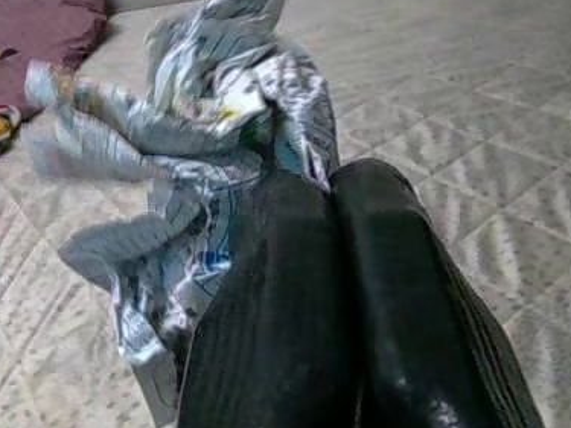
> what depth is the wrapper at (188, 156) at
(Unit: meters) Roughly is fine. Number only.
0.12
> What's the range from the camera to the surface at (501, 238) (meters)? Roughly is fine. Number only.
0.60
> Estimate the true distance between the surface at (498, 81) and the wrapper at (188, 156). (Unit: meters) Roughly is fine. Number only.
0.78
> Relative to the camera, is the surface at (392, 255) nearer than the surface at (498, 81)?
Yes
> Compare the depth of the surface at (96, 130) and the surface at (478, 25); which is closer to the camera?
surface at (96, 130)
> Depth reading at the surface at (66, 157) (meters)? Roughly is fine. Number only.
0.13
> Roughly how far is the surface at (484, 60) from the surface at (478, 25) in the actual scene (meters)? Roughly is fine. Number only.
0.11
